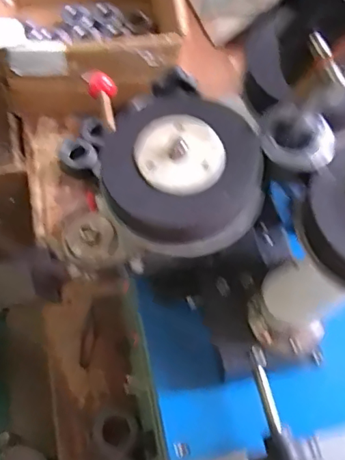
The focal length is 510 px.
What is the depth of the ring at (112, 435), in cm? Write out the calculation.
Endpoints: (114, 408), (114, 456)
True size ≈ 6.4 cm
Apparent size = 456 − 408 = 48 px
Depth = focal length × true size ÷ apparent size = 510 × 6.4 ÷ 48 = 68.0 cm
